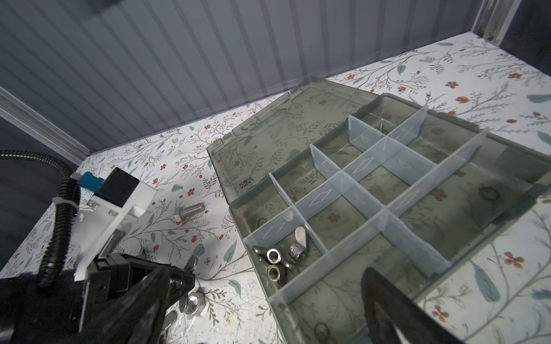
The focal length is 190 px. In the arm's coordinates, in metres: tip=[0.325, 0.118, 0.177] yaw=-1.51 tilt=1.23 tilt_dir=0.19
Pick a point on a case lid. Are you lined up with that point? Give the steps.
Case lid: at (283, 131)
Spot straight below the gripper: (314, 320)
Gap right in the image ≈ -0.010 m
Gap up in the image ≈ 0.301 m
Image right, in the arm's axes = (cos(yaw), sin(yaw)) = (cos(-1.51), sin(-1.51)) = (0.061, -0.998)
Image up, in the arm's axes = (-sin(yaw), cos(yaw)) = (0.998, 0.061)
Move = gap right * image right + gap up * image up = -0.010 * (0.061, -0.998) + 0.301 * (0.998, 0.061) = (0.300, 0.028) m
Goal = tip + move = (0.325, 0.118) + (0.300, 0.028) = (0.625, 0.146) m
Length of the move = sqrt(0.300^2 + 0.028^2) = 0.301 m
Lined up (within 0.02 m)? 0.301 >= 0.02, so no
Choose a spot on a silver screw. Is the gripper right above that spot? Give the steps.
Silver screw: at (189, 211)
Spot straight below the gripper: (314, 320)
Gap right in the image ≈ -0.193 m
Gap up in the image ≈ 0.154 m
Image right, in the arm's axes = (cos(yaw), sin(yaw)) = (cos(-1.51), sin(-1.51)) = (0.061, -0.998)
Image up, in the arm's axes = (-sin(yaw), cos(yaw)) = (0.998, 0.061)
Move = gap right * image right + gap up * image up = -0.193 * (0.061, -0.998) + 0.154 * (0.998, 0.061) = (0.142, 0.202) m
Goal = tip + move = (0.325, 0.118) + (0.142, 0.202) = (0.467, 0.320) m
Length of the move = sqrt(0.142^2 + 0.202^2) = 0.247 m
Lined up (within 0.02 m)? 0.247 >= 0.02, so no
